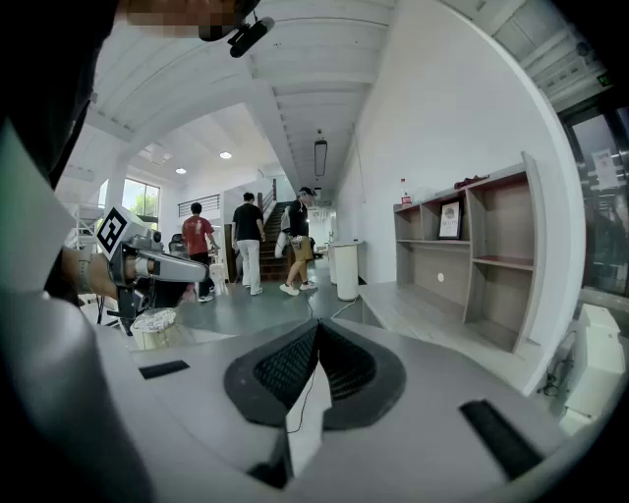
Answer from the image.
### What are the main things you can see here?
Gripper fingers, three people, a staircase, a shelf unit, a framed item, a bottle, a black and white marker

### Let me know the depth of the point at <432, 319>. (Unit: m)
0.53

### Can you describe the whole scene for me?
This is a wide, fisheye view of a bright indoor space with white walls and a high white ceiling. Three people are standing or walking near a staircase in the background, and a wooden shelf unit stands against the wall on the right. Dark gripper fingers are in the foreground, with another device bearing a black and white marker on the left.

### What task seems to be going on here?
No clear task is visible; the gripper isn't clearly handling any object while people stand or walk in the background.

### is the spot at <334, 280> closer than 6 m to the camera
yes

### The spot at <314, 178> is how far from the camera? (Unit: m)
3.95

